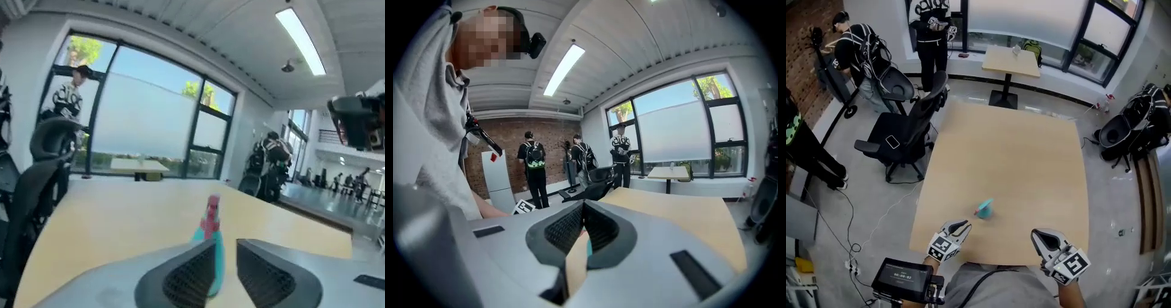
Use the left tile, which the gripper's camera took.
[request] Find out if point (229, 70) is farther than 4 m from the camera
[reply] no
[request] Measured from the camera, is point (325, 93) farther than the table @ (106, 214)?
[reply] yes
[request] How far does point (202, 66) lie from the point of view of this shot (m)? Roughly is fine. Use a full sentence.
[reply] The range from the camera to point (202, 66) is 2.4 m.
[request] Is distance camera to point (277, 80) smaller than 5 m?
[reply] yes
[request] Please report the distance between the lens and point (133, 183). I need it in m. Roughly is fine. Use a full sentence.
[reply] Along the camera's viewing axis, point (133, 183) is 0.8 m out.
